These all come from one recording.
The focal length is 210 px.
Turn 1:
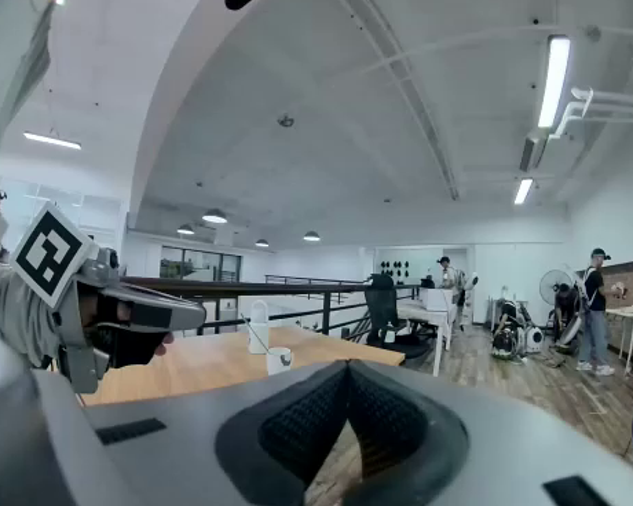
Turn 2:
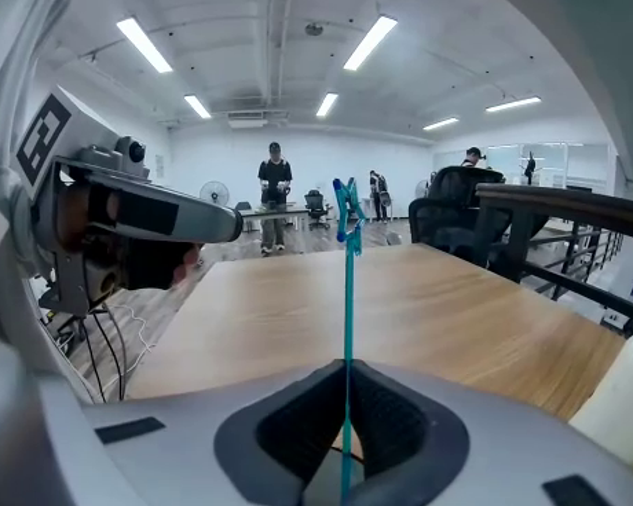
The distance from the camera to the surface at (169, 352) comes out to twenty-eight centimetres.
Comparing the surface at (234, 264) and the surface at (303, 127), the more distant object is the surface at (303, 127).
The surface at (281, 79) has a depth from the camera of three hundred forty-four centimetres.
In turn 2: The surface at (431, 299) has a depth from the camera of thirty-seven centimetres.
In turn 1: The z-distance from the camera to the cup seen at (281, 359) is fifty-six centimetres.
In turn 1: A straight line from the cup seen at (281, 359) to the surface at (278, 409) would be fifty-seven centimetres long.
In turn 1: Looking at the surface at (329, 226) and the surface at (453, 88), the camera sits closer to the surface at (453, 88).
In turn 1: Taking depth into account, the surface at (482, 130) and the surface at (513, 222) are two hundred fifty-two centimetres apart.
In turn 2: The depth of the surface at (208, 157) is four hundred seventy-nine centimetres.
